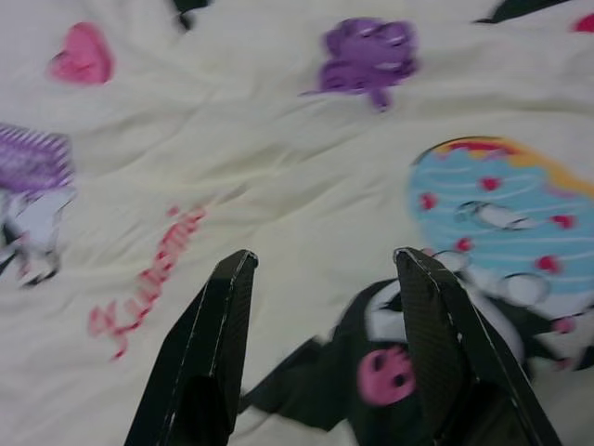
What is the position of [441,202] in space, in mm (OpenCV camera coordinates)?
(108, -17, 291)

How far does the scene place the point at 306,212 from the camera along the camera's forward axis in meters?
0.31

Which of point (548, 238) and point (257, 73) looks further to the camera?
point (257, 73)

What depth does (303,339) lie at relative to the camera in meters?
0.27

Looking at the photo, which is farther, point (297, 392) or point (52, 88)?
point (52, 88)

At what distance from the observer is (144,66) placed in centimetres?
41.4

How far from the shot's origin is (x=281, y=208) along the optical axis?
325 mm

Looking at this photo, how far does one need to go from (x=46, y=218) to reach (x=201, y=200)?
0.16 m

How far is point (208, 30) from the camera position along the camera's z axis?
0.41m

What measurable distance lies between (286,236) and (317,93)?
0.15m

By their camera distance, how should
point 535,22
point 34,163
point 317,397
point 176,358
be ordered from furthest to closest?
1. point 34,163
2. point 535,22
3. point 317,397
4. point 176,358

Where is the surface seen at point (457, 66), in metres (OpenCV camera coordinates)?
(0.138, -0.138, 0.333)

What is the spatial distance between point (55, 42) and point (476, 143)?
46.3cm

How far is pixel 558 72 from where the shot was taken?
0.31 m

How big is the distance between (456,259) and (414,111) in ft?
0.43

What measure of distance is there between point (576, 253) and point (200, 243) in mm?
292

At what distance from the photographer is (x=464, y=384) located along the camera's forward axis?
69 millimetres

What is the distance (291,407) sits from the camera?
26.9 cm

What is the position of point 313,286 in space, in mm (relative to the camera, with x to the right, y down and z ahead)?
(10, 45, 273)

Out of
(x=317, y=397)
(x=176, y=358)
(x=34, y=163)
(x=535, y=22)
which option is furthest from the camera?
(x=34, y=163)

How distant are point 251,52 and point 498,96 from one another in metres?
0.23

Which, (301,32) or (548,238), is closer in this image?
(548,238)

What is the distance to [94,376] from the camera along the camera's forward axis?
1.052 ft
